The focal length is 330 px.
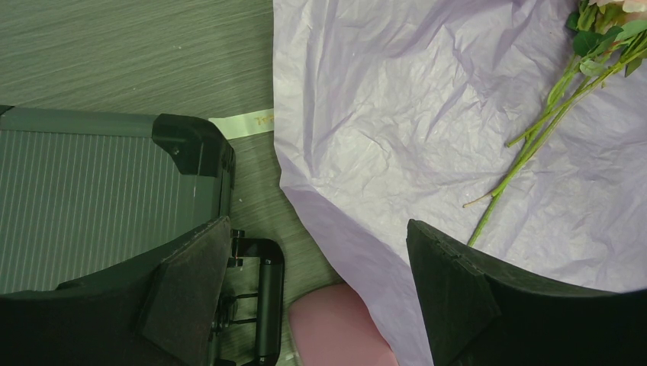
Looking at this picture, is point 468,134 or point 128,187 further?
point 468,134

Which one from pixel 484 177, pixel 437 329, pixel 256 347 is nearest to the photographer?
pixel 437 329

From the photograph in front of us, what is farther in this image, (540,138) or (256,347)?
(540,138)

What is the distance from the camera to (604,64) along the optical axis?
391 mm

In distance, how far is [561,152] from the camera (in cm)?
40.3

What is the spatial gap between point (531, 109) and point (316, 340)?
0.370 meters

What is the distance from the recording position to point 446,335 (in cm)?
10.1

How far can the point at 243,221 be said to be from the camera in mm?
355

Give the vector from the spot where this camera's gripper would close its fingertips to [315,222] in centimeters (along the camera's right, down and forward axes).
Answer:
(-0.4, 1.8, 15.7)

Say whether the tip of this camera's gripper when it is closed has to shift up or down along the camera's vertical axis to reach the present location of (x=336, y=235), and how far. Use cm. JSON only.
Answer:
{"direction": "down", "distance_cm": 3.1}

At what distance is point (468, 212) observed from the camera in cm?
38.3

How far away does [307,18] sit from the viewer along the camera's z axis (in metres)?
0.283

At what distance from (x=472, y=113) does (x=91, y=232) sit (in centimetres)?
39.7

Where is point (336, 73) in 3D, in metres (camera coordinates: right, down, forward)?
(0.013, -0.106, 0.318)

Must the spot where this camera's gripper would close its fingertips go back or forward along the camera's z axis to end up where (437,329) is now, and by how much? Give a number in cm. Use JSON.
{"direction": "back", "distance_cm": 4.0}

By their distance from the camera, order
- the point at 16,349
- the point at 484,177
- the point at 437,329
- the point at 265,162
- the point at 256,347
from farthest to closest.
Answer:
the point at 484,177
the point at 265,162
the point at 256,347
the point at 437,329
the point at 16,349

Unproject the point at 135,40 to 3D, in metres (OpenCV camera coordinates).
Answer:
(-0.210, -0.161, 0.365)

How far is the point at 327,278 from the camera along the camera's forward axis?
36.0cm

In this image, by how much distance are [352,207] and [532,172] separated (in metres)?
0.226

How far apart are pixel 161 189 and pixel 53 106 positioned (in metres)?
0.208

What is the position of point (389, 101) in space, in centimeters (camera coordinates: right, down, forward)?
(7.3, -9.0, 36.3)

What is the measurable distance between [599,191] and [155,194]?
0.492 metres

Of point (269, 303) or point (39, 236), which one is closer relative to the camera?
point (39, 236)

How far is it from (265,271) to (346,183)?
0.125 meters

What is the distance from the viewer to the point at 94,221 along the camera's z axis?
24.5 centimetres

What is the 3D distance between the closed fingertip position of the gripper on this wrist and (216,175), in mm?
146

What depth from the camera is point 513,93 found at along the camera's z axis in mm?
405
